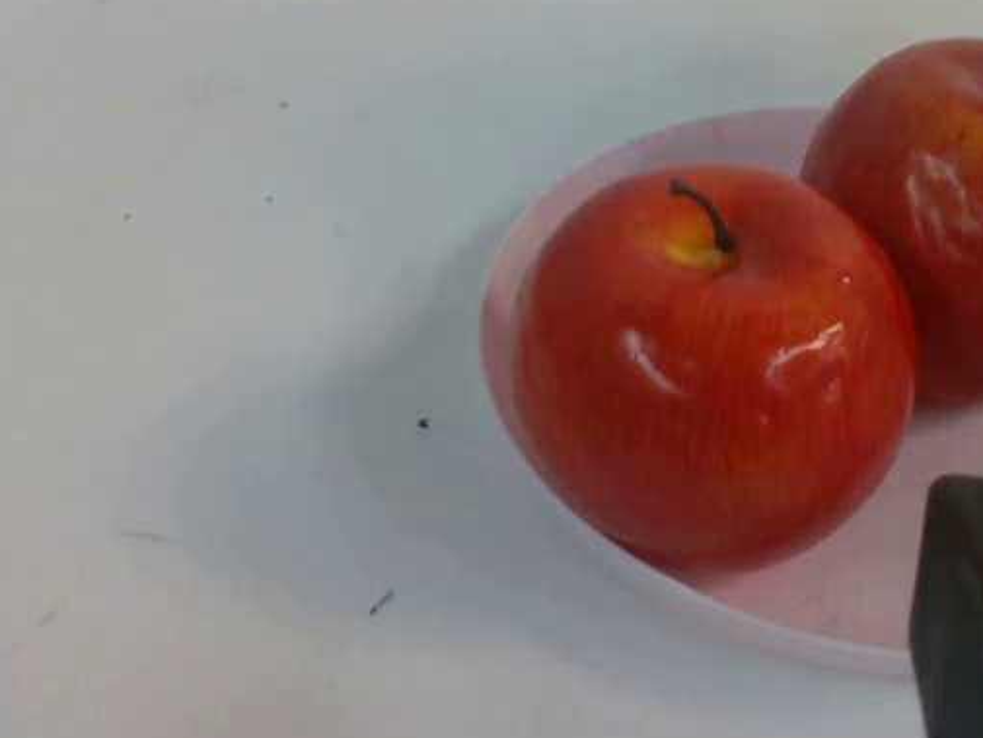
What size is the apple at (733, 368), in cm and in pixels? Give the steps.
True size: about 7.6 cm
Edge pixels: (512, 368), (915, 368)
Size in the image = 915 - 512 = 403 px
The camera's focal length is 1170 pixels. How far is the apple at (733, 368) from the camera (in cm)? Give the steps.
Depth = focal length * true size / size in the image = 1170 * 7.6 / 403 = 22.1 cm
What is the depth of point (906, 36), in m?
0.420
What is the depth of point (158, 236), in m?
0.341
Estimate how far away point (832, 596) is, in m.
0.246
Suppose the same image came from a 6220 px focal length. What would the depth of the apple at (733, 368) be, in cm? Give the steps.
Depth = focal length * true size / size in the image = 6220 * 7.6 / 403 = 117.3 cm
